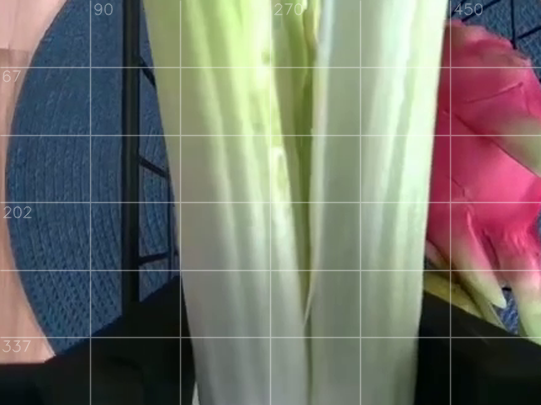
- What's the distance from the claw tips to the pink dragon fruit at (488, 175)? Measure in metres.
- approximately 0.115 m
